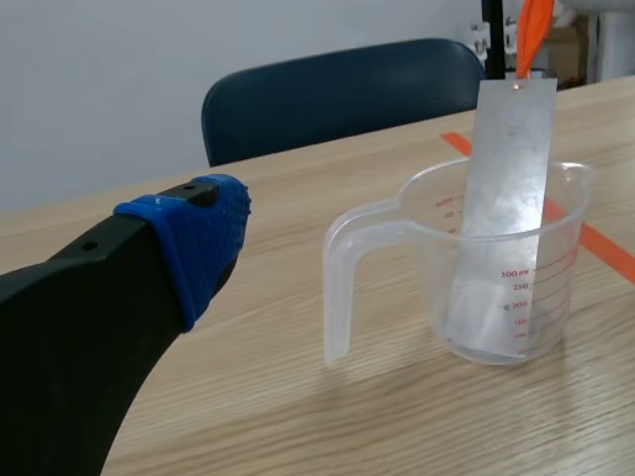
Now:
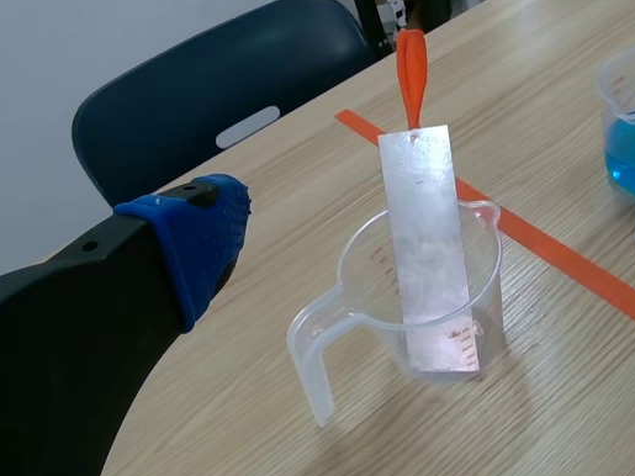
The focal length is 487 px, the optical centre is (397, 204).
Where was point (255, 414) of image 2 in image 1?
[265, 341]
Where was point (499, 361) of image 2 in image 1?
[551, 362]
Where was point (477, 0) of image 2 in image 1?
hidden
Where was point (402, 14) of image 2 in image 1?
hidden
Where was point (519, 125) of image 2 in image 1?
[631, 170]
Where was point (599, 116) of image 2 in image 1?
out of view
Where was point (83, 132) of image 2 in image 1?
[214, 100]
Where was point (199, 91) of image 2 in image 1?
[323, 98]
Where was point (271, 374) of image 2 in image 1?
[296, 312]
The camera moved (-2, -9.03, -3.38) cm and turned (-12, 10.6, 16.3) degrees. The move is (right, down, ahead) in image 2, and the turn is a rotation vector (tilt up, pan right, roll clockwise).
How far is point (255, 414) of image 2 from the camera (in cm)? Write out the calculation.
In image 1: (265, 341)
Lens distortion: small
Corrected for the turn = (265, 341) rotated by (12, -10.6, -16.3) degrees = (203, 286)
Parallax in y = 286 − 414 = -128 px
Pixels from centre = 286 − 204 = 82 px
Depth = (focal length × move down − pixels from centre × move ahead) / parallax = (487 × (-9.03) − 82 × (-3.38)) / (-128) = (-4397.61 − (-277.16)) / (-128) = -4120.45 / (-128) = 32.2 cm
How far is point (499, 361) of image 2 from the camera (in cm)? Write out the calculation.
In image 1: (551, 362)
Lens distortion: small
Corrected for the turn = (551, 362) rotated by (12, -10.6, -16.3) degrees = (474, 219)
Parallax in y = 219 − 361 = -142 px
Pixels from centre = 219 − 204 = 15 px
Depth = (focal length × move down − pixels from centre × move ahead) / parallax = (487 × (-9.03) − 15 × (-3.38)) / (-142) = (-4397.61 − (-50.7)) / (-142) = -4346.91 / (-142) = 30.6 cm
